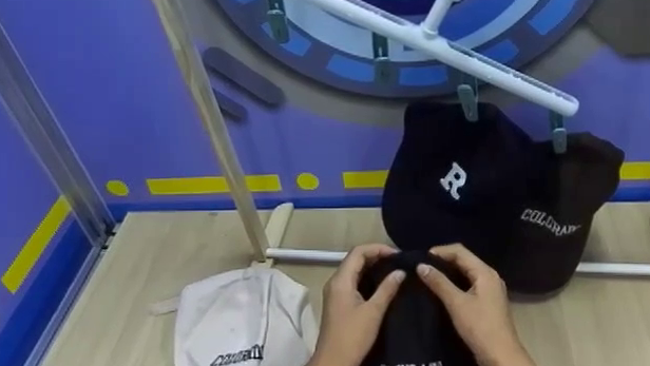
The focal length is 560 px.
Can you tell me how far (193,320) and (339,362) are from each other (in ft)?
0.97

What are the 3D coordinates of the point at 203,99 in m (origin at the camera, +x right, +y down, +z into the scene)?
(-0.135, -0.095, 0.659)

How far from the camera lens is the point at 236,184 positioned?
0.75 meters

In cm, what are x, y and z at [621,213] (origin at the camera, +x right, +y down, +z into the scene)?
(45.8, 4.8, 81.2)

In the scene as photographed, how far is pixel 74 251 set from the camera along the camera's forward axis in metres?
0.98

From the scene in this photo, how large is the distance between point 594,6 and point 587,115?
16.6 cm

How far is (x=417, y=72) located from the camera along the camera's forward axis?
757mm

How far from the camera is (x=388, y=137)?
0.84m

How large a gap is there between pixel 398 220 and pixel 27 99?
54.5cm

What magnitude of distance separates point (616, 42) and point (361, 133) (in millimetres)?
376

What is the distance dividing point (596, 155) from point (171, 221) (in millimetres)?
678

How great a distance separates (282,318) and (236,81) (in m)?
0.33

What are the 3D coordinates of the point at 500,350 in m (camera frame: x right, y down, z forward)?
(0.165, 0.157, 0.511)

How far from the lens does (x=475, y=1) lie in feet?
2.18

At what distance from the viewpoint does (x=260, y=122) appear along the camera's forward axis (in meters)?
0.84

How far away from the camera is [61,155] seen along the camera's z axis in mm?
913

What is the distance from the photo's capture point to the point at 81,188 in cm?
95.8

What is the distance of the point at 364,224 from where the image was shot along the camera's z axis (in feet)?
2.93
